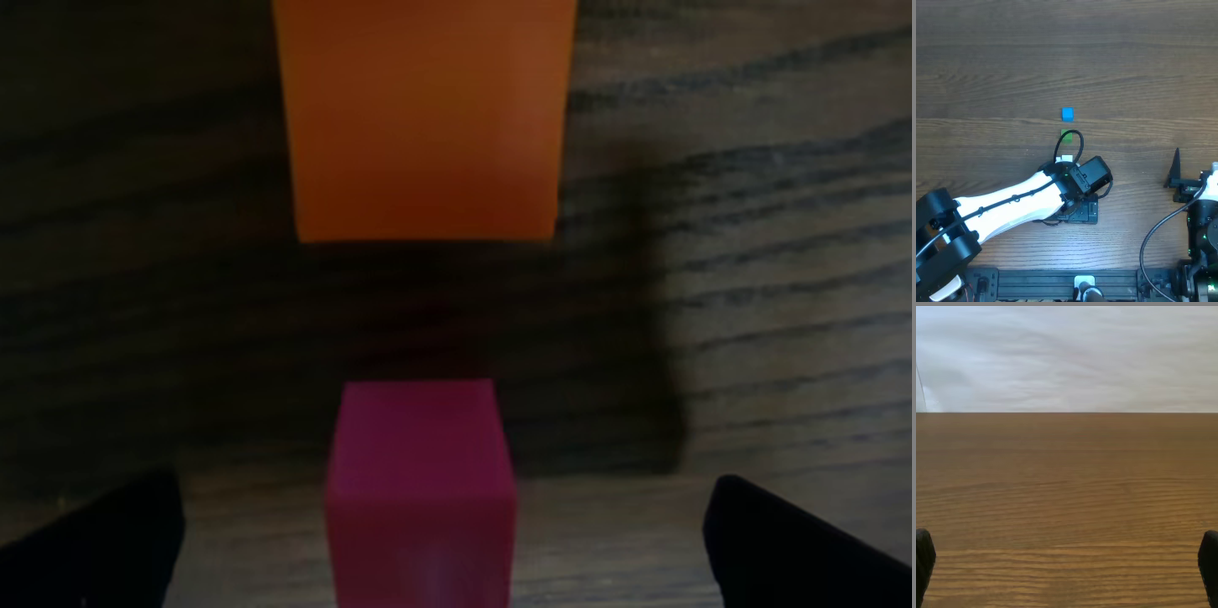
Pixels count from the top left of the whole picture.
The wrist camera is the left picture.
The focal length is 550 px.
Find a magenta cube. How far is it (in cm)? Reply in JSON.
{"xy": [419, 490], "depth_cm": 7.0}
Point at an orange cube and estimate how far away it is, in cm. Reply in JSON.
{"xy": [425, 117], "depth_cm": 5.0}
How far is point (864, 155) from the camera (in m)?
0.08
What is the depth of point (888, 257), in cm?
8.9
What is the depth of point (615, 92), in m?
0.07
